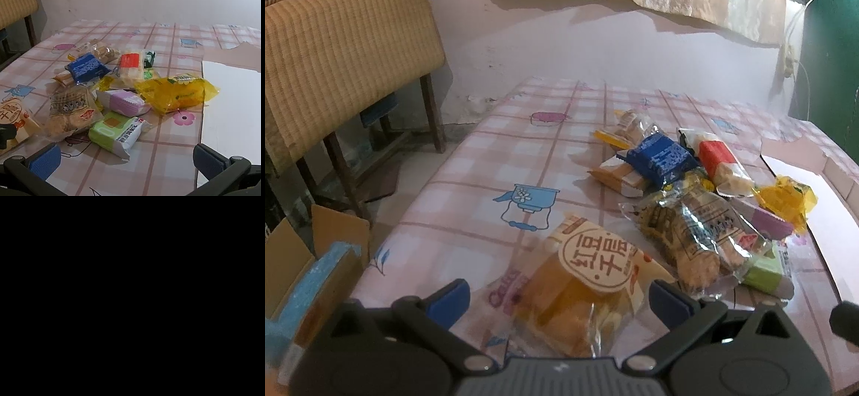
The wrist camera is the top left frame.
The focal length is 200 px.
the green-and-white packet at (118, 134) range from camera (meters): 0.242
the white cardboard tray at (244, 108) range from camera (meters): 0.290
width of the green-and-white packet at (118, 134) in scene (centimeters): 5.3
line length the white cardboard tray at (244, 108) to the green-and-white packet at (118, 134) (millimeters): 208
